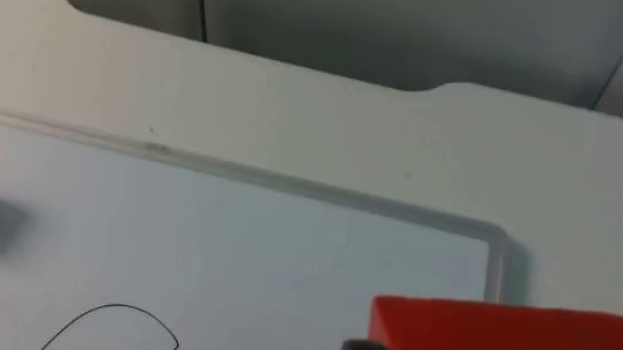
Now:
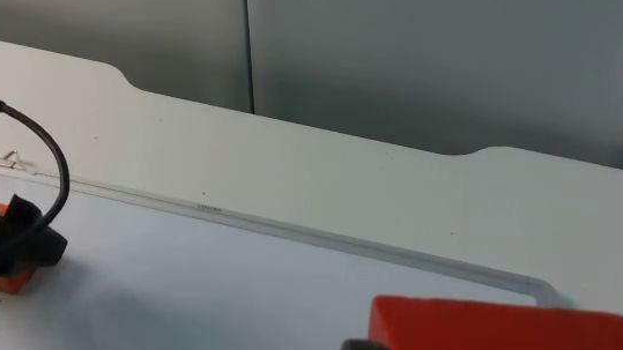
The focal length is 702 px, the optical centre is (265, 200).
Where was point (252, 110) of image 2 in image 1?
[204, 38]
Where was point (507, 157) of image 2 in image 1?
[468, 95]
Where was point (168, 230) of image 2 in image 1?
[113, 170]
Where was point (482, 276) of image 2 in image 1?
[438, 220]
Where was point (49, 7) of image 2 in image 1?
out of view
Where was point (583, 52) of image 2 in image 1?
out of view
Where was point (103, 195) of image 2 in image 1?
[42, 131]
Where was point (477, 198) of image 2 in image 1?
[436, 137]
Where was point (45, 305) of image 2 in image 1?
out of view
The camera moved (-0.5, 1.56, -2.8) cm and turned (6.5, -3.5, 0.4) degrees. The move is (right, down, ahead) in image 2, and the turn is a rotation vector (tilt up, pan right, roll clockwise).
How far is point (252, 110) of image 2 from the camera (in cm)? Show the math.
Same point in image 1: (204, 38)
Lens distortion: small
Corrected for the turn = (204, 38) rotated by (-6.5, 3.5, -0.4) degrees = (247, 121)
Shift in y = 121 - 110 = 11 px
Pixels from centre = 121 - 200 = -79 px
Depth = (focal length · move down - pixels from centre · move ahead) / shift = (702 · 1.56 - (-79) · (-2.8)) / 11 = (1095.12 - 221.2) / 11 = 873.92 / 11 = 79.4 cm
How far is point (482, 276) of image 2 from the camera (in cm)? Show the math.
Same point in image 1: (438, 220)
Lens distortion: small
Corrected for the turn = (438, 220) rotated by (-6.5, 3.5, -0.4) degrees = (487, 300)
Shift in y = 300 - 276 = 24 px
Pixels from centre = 300 - 200 = 100 px
Depth = (focal length · move down - pixels from centre · move ahead) / shift = (702 · 1.56 - 100 · (-2.8)) / 24 = (1095.12 - (-280)) / 24 = 1375.12 / 24 = 57.3 cm
